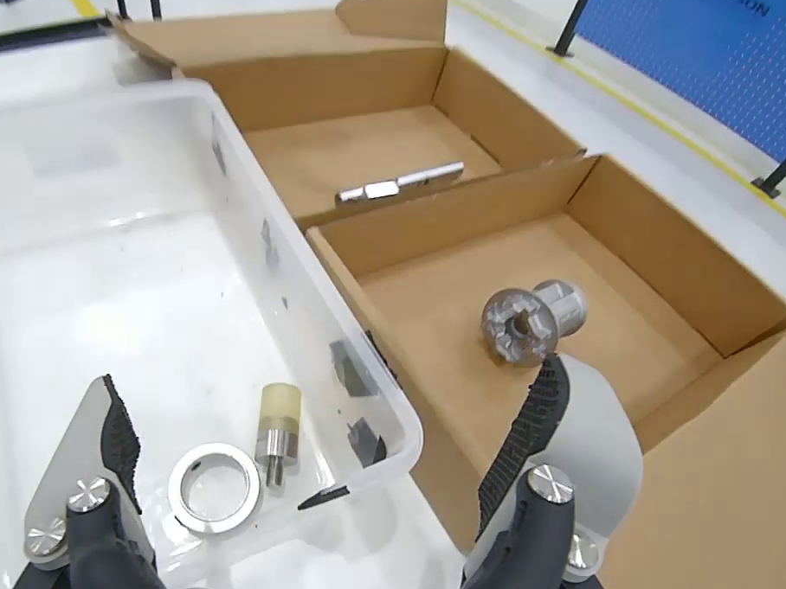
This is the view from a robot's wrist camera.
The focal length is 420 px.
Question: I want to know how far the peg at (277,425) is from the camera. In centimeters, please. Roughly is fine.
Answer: Close to 25 cm.

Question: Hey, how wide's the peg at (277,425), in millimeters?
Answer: Best guess: 24 mm.

